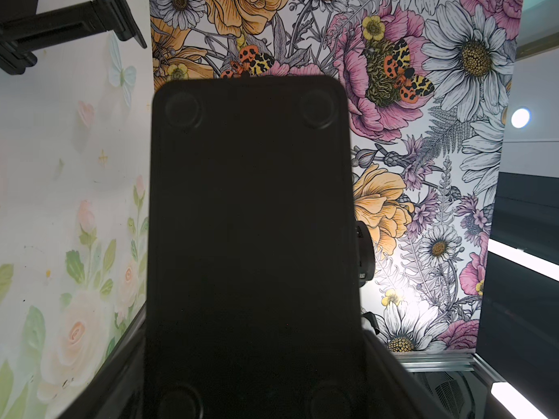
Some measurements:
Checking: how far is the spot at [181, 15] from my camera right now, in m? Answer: 0.639m
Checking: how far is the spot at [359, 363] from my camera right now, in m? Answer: 0.089m
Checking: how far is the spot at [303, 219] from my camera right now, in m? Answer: 0.088m
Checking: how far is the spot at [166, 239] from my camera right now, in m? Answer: 0.085m
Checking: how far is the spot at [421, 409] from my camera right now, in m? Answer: 0.071m
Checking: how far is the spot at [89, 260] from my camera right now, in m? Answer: 0.355m
